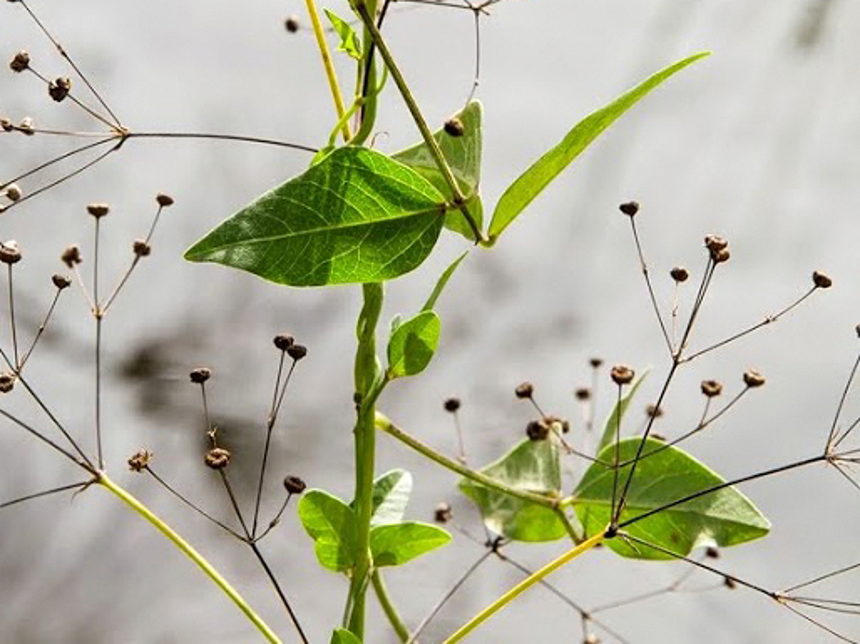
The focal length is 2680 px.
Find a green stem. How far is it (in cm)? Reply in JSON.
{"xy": [417, 116], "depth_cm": 54.1}
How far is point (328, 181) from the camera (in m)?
0.567
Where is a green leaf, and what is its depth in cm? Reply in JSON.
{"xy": [333, 224], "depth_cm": 56.8}
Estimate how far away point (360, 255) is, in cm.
57.3
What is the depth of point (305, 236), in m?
0.568
